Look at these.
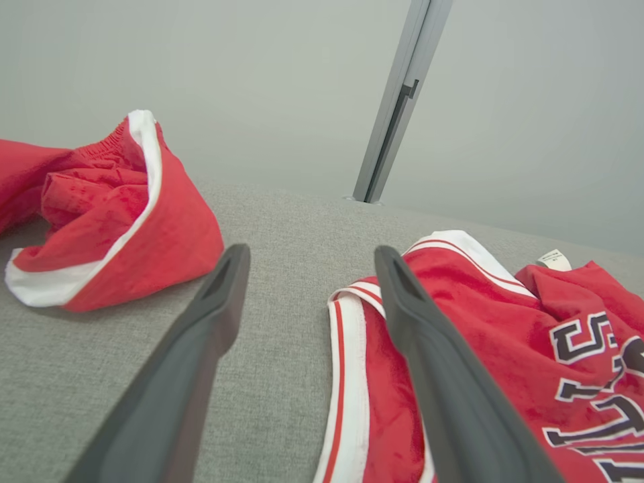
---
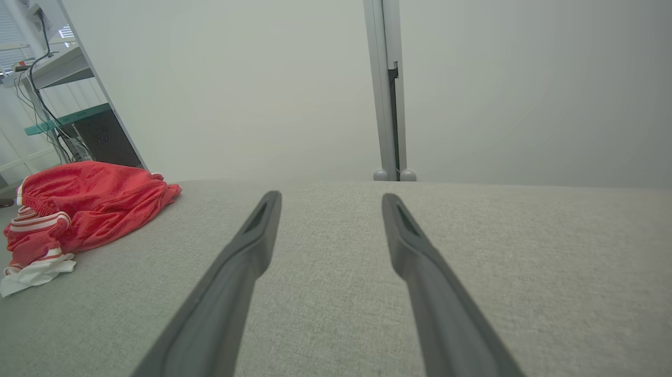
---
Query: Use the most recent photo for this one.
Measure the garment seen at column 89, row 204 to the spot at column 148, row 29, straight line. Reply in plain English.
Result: Approximately 633 mm.
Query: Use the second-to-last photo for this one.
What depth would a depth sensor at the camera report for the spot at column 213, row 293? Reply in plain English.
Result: 85 mm.
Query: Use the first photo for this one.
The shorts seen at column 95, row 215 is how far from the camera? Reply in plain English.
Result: It's 194 mm away.
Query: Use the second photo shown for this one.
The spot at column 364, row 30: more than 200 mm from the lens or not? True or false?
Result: True
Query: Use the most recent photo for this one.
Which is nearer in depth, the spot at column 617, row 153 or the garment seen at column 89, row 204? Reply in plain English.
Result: Pretty sure it's the garment seen at column 89, row 204.
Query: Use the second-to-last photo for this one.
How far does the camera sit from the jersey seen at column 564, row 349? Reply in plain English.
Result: 198 mm from the camera.
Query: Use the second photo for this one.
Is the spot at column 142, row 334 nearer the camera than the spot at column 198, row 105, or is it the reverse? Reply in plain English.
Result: The spot at column 142, row 334 is nearer.
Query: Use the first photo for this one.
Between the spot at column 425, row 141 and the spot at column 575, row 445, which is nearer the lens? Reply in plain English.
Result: The closer one is the spot at column 575, row 445.
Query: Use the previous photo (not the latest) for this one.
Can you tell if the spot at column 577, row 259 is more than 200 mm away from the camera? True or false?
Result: True
